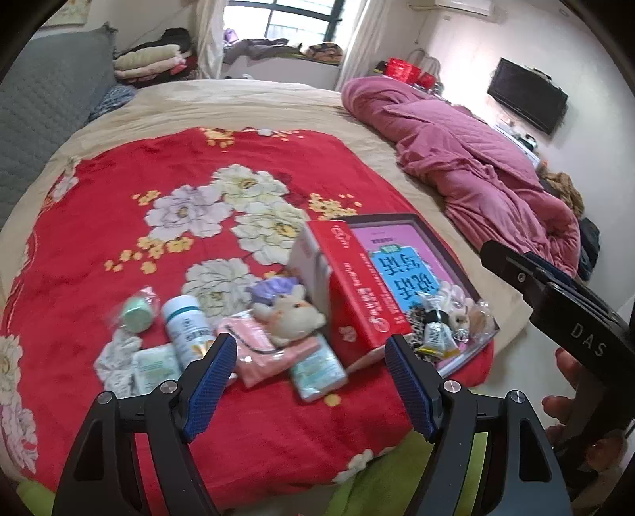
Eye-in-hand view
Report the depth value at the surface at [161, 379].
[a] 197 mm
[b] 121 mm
a
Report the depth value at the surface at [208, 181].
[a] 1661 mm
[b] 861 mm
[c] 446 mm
c
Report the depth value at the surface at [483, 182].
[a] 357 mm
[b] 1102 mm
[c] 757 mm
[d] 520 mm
d
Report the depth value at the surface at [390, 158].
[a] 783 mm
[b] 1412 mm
a
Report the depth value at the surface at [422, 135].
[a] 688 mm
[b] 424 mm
a
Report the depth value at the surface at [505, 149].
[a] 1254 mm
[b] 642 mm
b
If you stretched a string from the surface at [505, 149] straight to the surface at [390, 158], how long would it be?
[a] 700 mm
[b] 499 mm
b
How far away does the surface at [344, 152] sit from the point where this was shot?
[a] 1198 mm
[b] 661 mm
b
